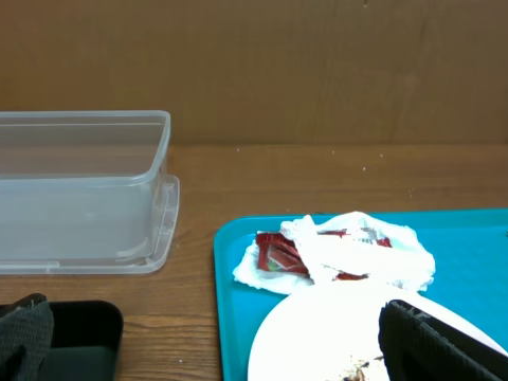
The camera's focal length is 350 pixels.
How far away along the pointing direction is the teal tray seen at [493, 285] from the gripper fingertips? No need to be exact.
7 in
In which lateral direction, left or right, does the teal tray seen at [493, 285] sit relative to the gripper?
right
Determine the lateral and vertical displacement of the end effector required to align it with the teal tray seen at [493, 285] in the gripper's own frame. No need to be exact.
right by 10 in and down by 6 in
